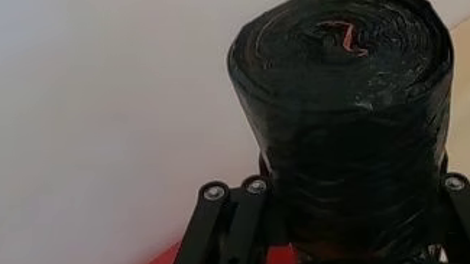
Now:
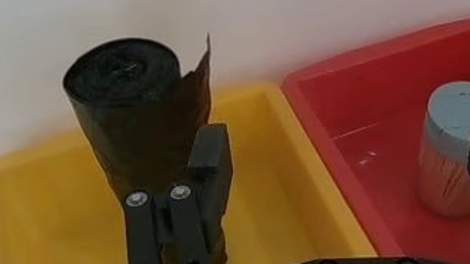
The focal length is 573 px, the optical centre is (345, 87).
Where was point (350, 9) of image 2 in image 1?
[75, 259]
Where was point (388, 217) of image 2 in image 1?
out of view
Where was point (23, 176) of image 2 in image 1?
out of view
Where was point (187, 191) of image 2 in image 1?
on the gripper
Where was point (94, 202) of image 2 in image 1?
out of view
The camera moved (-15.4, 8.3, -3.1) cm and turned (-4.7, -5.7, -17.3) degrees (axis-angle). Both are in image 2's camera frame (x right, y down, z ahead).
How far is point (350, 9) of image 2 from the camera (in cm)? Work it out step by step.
Same point in image 1: (75, 259)
Lens distortion: small
Corrected for the turn = (75, 259) rotated by (4.7, 5.7, 17.3) degrees = (115, 129)
Shift in x = 115 - 350 = -235 px
Pixels from centre = 115 - 345 = -230 px
Depth = (focal length · move right - pixels from centre · move ahead) / shift = (573 · (-15.4) - (-230) · (-3.1)) / (-235) = (-8824.2 - 713) / (-235) = -9537.2 / (-235) = 40.6 cm
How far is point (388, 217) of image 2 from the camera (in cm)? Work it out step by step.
Same point in image 1: out of view, so can't triangulate
Estimated depth ≈ 38.4 cm
